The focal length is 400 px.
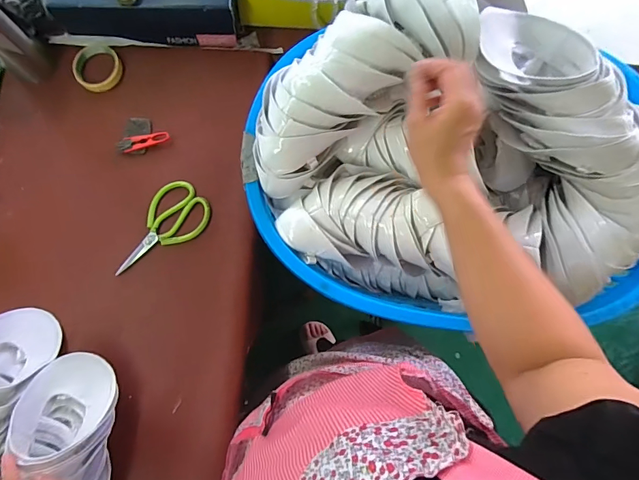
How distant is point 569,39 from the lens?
1.742 feet

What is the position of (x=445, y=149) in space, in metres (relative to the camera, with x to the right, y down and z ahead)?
(0.128, -0.095, 0.423)

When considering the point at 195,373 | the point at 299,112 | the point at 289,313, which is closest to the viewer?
the point at 299,112

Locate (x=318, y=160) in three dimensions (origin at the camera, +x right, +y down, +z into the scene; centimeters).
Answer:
(-0.4, -11.5, 56.5)

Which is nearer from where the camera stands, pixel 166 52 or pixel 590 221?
pixel 590 221

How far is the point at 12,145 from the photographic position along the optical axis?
25.23 inches

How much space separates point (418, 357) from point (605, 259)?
0.881 feet

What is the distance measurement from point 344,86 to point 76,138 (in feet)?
1.624

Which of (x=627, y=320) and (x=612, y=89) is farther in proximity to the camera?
(x=627, y=320)

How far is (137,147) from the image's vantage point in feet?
2.139

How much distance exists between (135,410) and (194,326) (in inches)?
6.03

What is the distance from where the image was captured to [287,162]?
0.553 m

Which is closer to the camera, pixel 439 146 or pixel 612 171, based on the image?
pixel 439 146

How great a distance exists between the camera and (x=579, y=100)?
20.42 inches

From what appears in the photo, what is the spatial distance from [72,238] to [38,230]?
6.7 centimetres

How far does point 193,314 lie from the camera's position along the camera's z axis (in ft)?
2.146

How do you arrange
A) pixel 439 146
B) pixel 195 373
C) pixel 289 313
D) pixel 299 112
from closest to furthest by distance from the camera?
1. pixel 439 146
2. pixel 299 112
3. pixel 195 373
4. pixel 289 313

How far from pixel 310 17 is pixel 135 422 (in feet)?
2.409

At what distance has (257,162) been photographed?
0.563 m

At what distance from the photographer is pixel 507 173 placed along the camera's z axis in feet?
2.181

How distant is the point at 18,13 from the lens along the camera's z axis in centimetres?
57.3

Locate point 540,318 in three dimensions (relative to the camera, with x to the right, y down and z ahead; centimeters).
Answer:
(20.1, 7.0, 39.7)

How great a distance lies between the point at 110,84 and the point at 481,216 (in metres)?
0.643
